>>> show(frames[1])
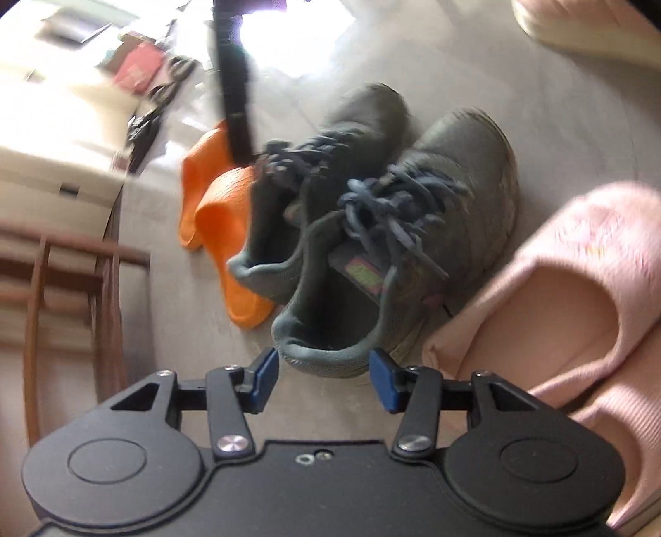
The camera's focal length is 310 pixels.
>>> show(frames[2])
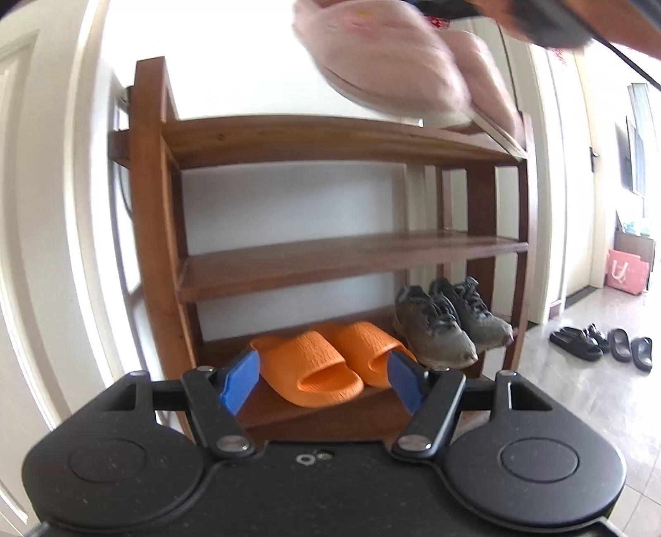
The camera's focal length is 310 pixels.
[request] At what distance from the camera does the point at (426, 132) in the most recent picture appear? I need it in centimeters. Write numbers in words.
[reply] Forty centimetres.
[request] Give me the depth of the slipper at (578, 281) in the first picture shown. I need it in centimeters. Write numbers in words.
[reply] Fourteen centimetres.
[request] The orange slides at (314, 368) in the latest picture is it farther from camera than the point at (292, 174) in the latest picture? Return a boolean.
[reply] False
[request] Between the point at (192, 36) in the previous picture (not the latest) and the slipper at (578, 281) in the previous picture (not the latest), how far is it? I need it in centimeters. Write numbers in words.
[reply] One hundred eighty-seven centimetres.
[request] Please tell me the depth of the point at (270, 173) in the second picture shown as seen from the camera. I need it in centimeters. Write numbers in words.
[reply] Sixty-one centimetres.
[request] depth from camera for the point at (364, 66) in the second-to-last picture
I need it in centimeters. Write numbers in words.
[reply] Twenty-nine centimetres.
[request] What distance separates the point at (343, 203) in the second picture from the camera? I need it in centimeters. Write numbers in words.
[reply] Sixty-nine centimetres.
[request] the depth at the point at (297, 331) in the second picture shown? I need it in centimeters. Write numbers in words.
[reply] Sixty-eight centimetres.
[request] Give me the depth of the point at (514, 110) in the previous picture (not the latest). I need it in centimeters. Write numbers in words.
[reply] Eighteen centimetres.
